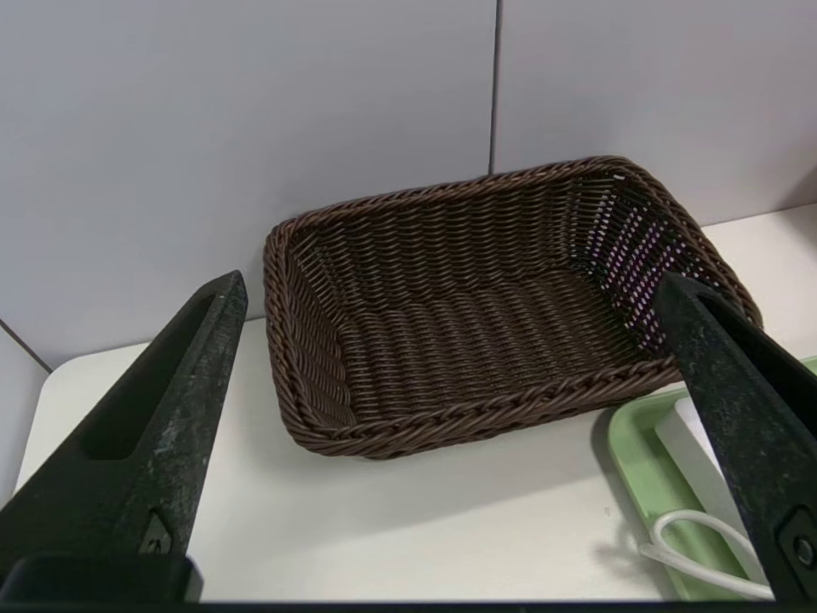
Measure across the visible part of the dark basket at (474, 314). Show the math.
True span ~ 29.7 cm
Opposite edges: (270, 350), (720, 256)
Span in pixels = sqrt((720 - 270)**2 + (350 - 256)**2) = 460 px
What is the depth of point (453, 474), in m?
0.383
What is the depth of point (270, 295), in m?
0.366
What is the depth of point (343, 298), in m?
0.461
